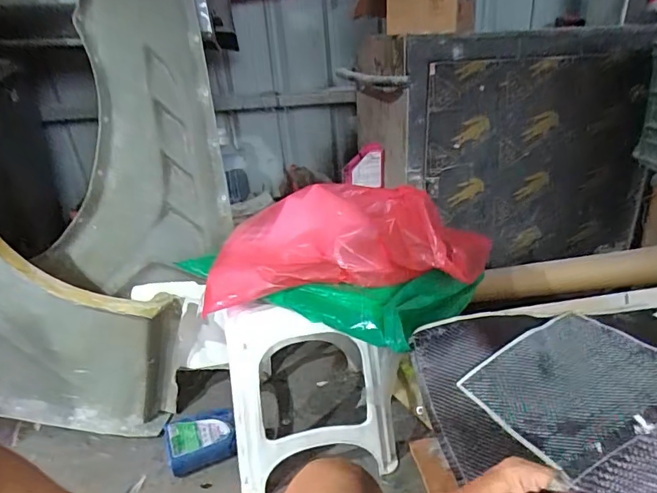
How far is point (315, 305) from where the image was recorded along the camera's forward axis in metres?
0.83

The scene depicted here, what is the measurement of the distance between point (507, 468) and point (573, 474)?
0.165 ft

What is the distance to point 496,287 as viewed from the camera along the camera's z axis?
112.7 centimetres

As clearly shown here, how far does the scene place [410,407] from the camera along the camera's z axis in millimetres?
1155

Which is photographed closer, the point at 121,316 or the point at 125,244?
the point at 121,316

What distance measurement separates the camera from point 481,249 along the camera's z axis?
36.30 inches

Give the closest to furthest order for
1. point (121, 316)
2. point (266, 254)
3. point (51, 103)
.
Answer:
point (266, 254) < point (121, 316) < point (51, 103)

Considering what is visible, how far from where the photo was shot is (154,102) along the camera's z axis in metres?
1.16

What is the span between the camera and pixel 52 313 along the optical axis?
1076 millimetres

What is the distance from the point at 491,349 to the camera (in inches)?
28.08

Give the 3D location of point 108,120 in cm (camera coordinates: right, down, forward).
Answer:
(-54.3, -31.1, 116.5)

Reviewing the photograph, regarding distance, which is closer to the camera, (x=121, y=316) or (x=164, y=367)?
(x=121, y=316)

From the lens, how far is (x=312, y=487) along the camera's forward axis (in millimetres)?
505

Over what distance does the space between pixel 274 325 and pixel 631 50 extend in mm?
1108

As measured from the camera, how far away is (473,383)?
26.79 inches

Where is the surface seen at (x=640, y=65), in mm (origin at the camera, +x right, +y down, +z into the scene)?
(781, -453, 1147)

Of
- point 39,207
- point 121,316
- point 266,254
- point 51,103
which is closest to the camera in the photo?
point 266,254

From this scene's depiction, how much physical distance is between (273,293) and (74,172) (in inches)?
55.09

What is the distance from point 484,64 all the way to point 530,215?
0.46 meters

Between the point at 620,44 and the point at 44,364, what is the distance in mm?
1616

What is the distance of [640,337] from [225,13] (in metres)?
1.30

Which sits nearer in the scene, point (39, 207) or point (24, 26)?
point (24, 26)

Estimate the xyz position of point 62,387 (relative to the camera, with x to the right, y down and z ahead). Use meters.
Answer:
(-0.648, 0.343, 1.147)
